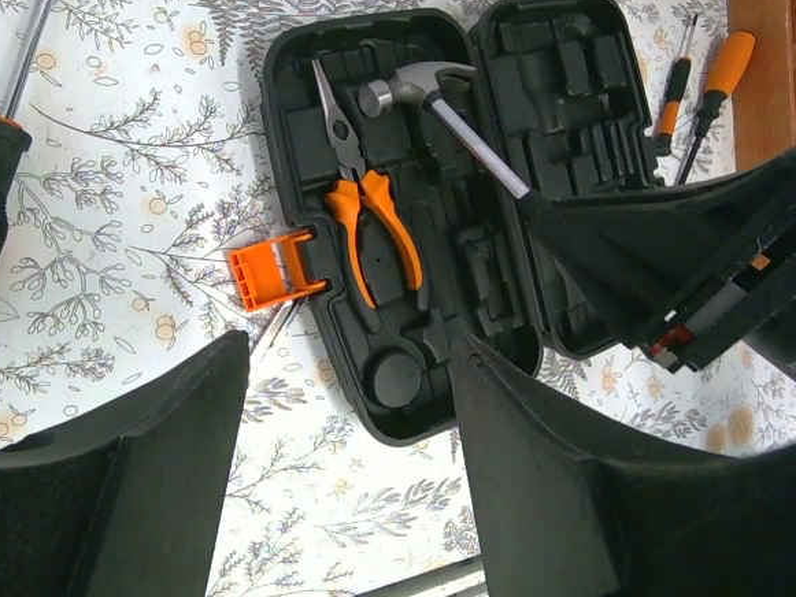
I want a half-size crop that excludes the orange latch. Which half do I discard, left or right? -> left
Would the orange latch be cut away before the middle if you cropped the photo bit by bit from its right side? -> no
